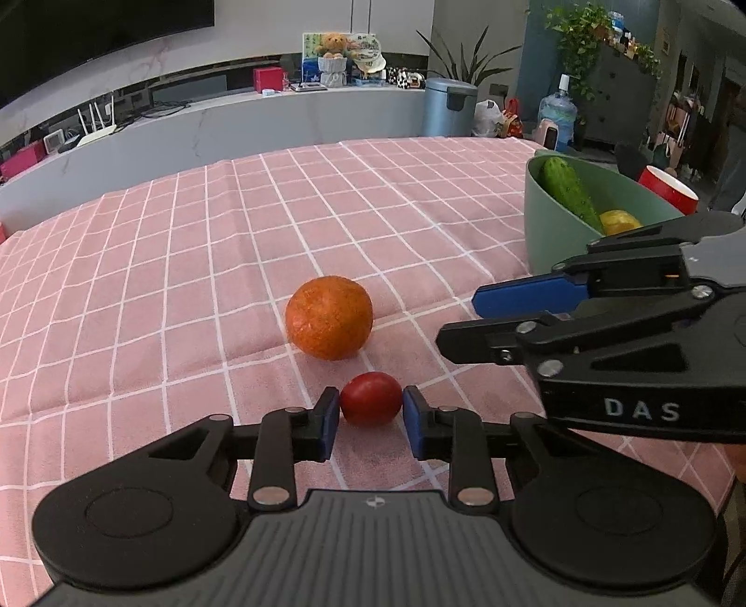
If an outpainting tool extended the scene outward past the red cup, away from the orange at (330, 313), which border would grow, left or right? -> Right
Putting the orange at (330, 313) into the spot the cucumber currently occupies means moving it which way in the image, right or left? -> Right
Which side of the image centre has room free of the red cup, right or left? -> Left
If a gradient fades the image to black at its bottom edge, which of the cucumber or the orange at (330, 313) would be dimmed more? -> The orange
